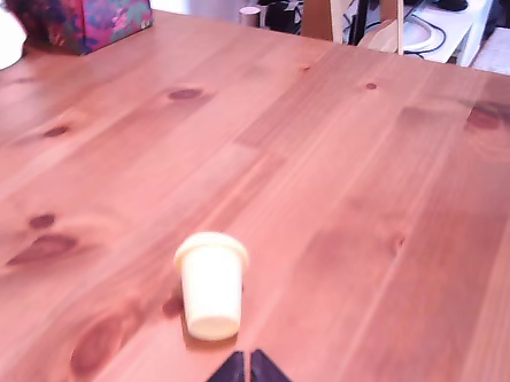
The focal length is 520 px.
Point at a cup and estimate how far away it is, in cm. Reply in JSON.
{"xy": [213, 259], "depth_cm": 24.3}
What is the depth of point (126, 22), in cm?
51.4
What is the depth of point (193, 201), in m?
0.324
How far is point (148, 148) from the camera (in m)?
0.371
